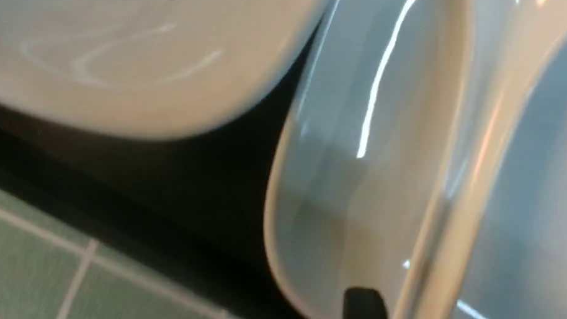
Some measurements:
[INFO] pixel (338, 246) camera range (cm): 15.3
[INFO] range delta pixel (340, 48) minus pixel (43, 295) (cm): -5.0
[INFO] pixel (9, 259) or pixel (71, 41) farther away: pixel (9, 259)
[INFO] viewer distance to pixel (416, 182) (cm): 15.0
